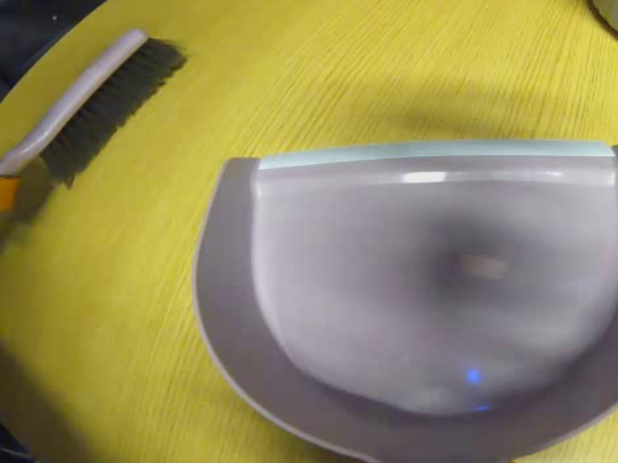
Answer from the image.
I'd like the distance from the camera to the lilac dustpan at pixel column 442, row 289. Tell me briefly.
I'd estimate 0.162 m.
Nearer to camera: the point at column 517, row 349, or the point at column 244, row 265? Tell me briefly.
The point at column 517, row 349 is closer.
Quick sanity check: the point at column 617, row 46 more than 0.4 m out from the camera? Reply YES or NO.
NO
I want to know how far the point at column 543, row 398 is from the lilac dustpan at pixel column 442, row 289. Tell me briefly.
Roughly 0.065 m.
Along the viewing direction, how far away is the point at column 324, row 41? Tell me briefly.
Depth: 0.273 m.
